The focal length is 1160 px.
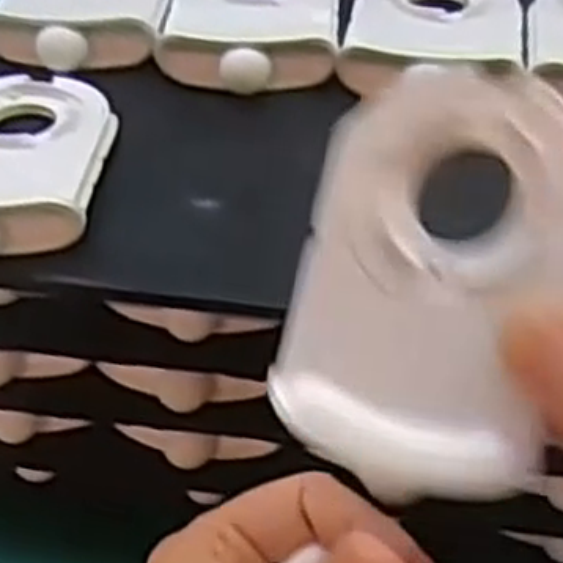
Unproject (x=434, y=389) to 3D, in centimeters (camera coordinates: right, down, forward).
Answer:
(3.2, 2.3, 24.3)

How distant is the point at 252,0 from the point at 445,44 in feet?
0.234

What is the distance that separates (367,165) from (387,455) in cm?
6.1

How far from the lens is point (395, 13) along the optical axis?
0.407 metres

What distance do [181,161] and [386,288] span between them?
13.3 centimetres

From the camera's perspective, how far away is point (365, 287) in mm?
245

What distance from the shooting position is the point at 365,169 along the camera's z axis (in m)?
0.244

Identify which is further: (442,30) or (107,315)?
(442,30)

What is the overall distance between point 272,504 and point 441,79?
121 mm

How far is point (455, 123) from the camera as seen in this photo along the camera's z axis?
24.0 cm

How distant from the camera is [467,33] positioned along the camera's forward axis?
1.296 ft

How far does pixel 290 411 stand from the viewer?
0.245 metres

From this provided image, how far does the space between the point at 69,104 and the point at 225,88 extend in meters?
0.050

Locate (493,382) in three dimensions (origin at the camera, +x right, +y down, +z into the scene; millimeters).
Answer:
(44, 21, 241)

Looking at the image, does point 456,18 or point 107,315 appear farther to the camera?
point 456,18

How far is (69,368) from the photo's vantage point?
1.207 ft

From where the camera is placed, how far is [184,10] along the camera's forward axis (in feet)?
1.333

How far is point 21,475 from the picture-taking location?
0.396 metres

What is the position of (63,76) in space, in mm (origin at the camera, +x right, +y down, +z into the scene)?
(-71, -67, 388)

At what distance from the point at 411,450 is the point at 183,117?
0.170 metres
